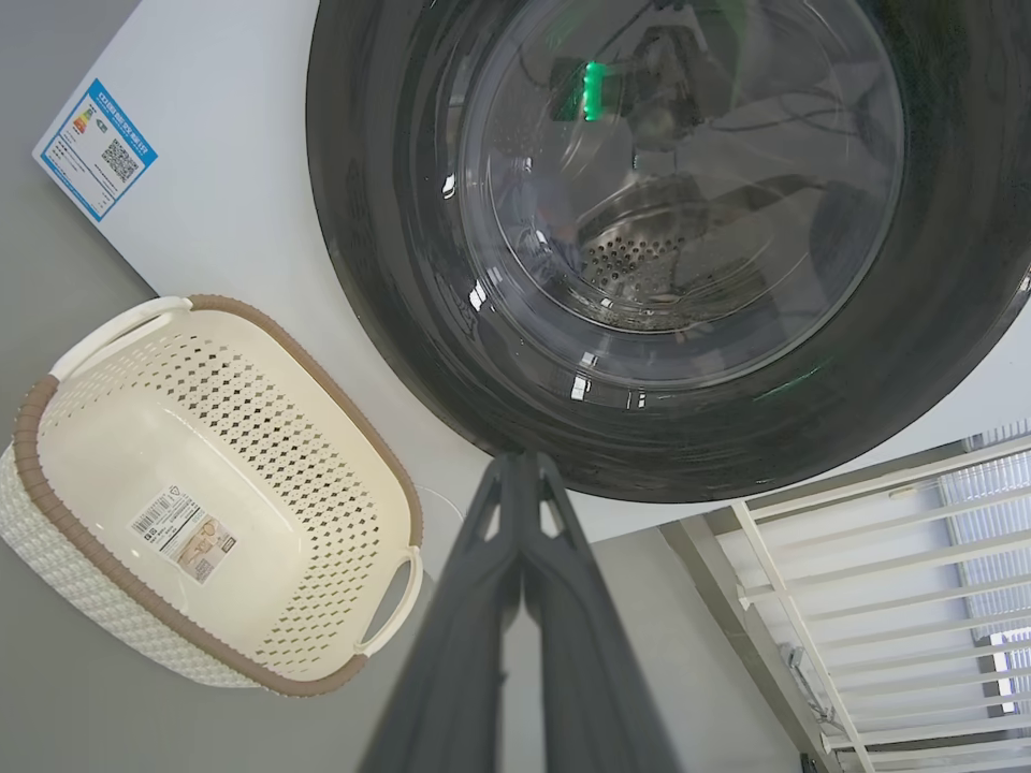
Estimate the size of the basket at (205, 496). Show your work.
True size: about 28.4 cm
Edge pixels: (63, 357), (369, 655)
Apparent size = sqrt((369 - 63)^2 + (655 - 357)^2) = 427 px
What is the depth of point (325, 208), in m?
0.36
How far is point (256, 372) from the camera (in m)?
0.46
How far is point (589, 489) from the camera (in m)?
0.44
